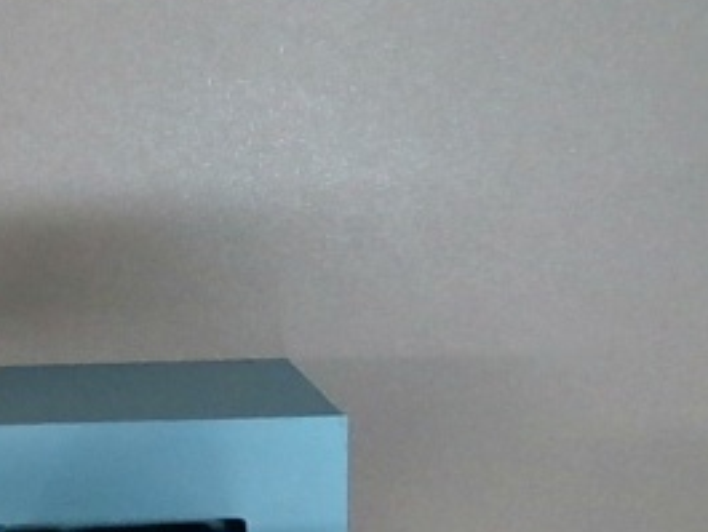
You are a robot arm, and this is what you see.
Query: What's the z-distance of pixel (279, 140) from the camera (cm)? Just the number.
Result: 27.8
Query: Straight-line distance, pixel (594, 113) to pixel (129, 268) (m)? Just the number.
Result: 0.132
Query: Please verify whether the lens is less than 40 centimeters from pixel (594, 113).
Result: Yes
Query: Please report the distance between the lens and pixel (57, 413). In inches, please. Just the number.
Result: 7.9
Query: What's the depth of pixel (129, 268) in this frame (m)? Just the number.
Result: 0.271
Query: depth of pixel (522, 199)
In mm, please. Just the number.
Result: 292
